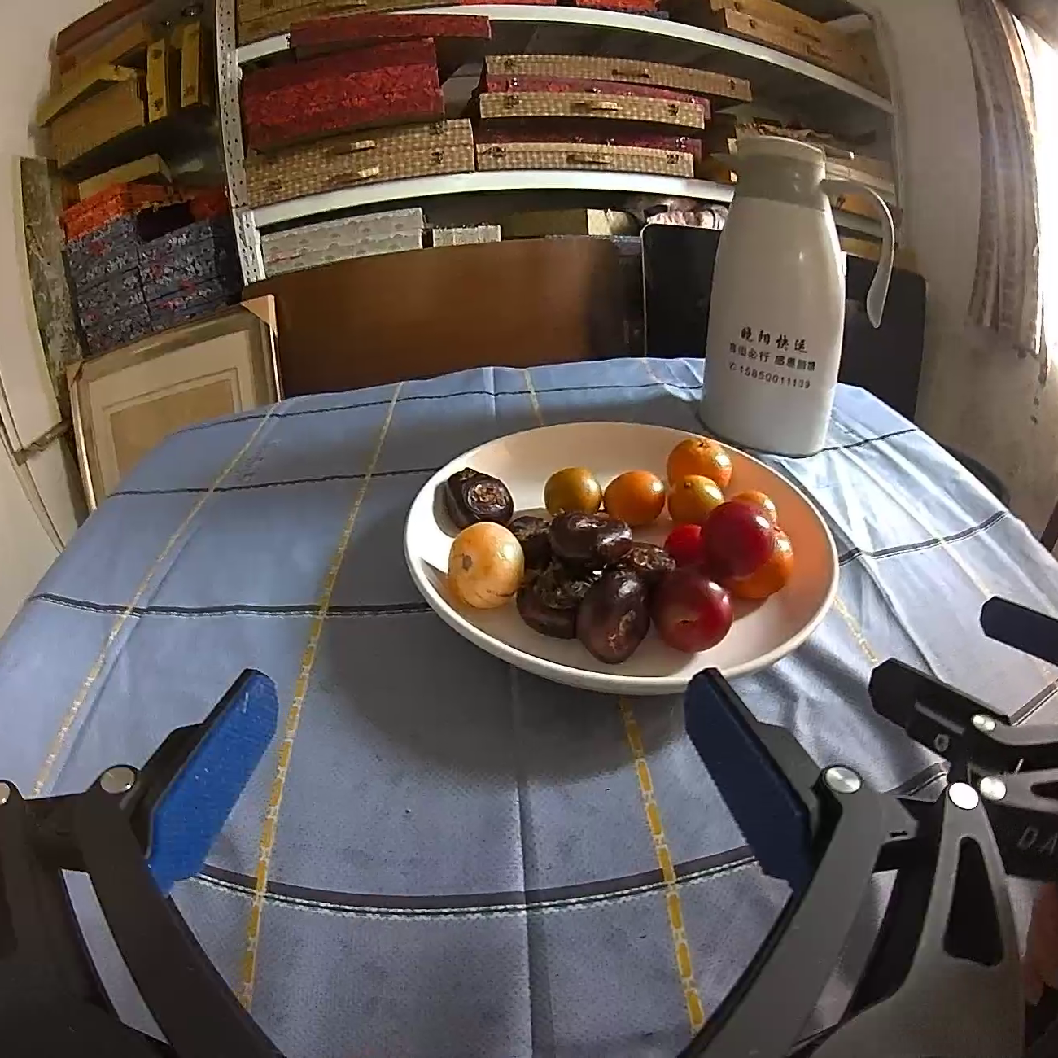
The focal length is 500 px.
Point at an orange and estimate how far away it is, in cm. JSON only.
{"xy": [633, 497], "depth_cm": 30.0}
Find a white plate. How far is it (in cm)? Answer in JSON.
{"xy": [769, 630], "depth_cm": 22.3}
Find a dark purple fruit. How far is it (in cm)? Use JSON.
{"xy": [615, 608], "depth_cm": 21.2}
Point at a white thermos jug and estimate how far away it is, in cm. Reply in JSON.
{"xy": [778, 273], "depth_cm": 32.6}
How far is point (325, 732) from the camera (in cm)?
21.5
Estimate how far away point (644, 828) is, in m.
0.17
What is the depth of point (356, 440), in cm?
48.2
